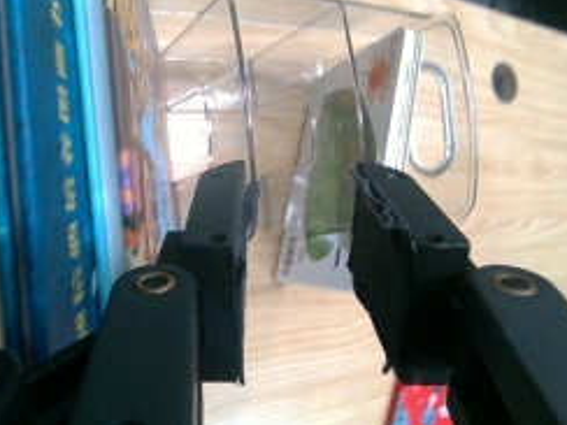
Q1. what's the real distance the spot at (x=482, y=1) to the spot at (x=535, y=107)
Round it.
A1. 118 cm

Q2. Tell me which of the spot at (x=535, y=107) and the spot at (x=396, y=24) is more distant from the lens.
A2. The spot at (x=535, y=107)

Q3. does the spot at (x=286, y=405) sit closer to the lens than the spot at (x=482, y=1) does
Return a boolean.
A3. True

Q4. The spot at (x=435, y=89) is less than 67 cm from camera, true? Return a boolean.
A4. True

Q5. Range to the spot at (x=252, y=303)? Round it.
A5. 42 cm

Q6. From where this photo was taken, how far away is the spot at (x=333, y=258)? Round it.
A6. 35 cm

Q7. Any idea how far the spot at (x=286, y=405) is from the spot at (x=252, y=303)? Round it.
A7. 9 cm

